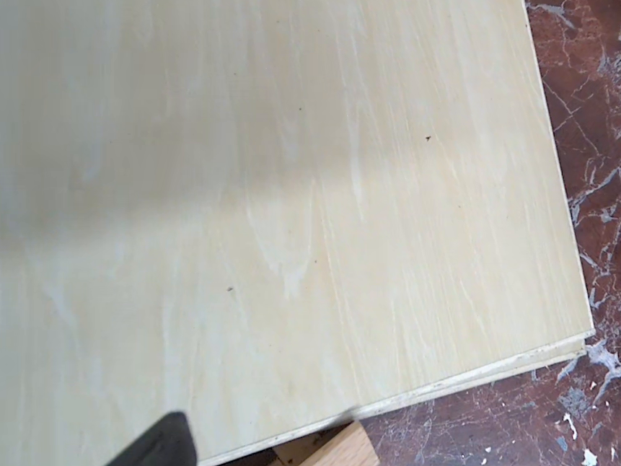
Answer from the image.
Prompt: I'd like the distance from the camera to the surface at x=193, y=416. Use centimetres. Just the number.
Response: 22.9

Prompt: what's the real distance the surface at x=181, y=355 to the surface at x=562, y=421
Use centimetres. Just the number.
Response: 21.3

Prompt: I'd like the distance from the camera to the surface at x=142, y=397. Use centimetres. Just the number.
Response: 22.6

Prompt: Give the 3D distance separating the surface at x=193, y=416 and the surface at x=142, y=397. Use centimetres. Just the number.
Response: 2.1

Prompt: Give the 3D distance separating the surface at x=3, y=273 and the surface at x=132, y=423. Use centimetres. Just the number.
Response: 7.3

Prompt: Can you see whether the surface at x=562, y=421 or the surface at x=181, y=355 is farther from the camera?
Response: surface at x=562, y=421

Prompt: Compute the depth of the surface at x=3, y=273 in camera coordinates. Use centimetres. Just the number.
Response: 22.2

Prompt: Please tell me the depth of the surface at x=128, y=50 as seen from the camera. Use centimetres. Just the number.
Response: 23.5

